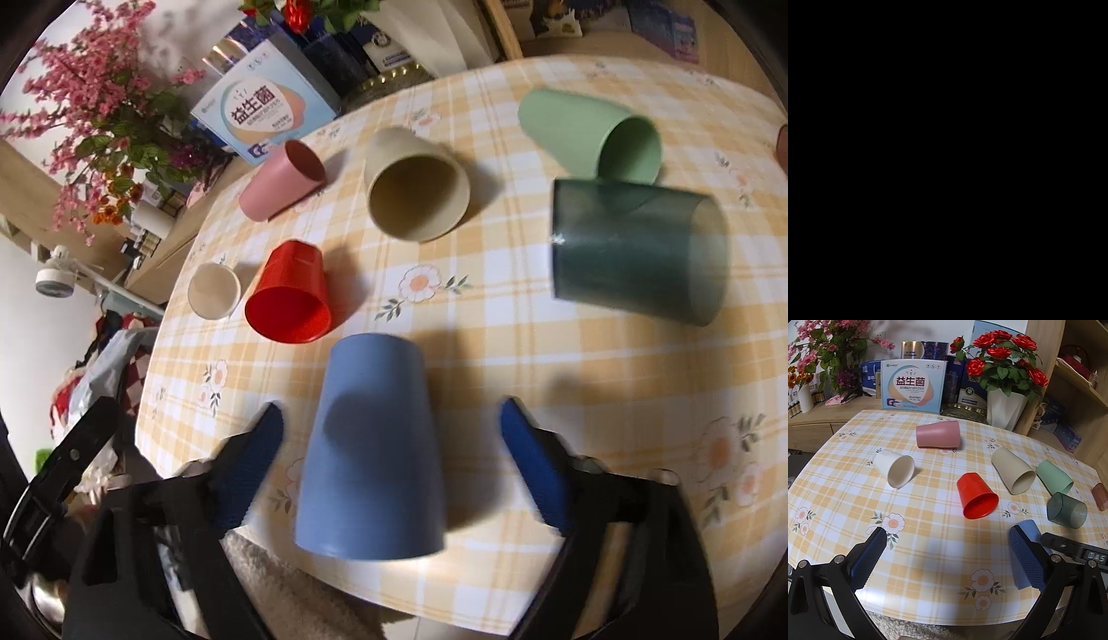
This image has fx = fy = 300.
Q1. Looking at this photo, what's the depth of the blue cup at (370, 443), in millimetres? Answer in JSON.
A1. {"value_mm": 117}

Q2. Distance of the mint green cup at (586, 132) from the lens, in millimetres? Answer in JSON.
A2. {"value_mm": 122}

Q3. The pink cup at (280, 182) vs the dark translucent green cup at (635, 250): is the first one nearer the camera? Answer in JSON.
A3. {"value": false}

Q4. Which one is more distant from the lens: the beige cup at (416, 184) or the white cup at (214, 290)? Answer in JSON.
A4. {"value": "white cup"}

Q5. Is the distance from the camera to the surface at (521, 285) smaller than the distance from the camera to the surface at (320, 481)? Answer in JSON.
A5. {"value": false}

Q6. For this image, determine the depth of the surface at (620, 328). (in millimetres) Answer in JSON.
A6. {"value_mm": 134}

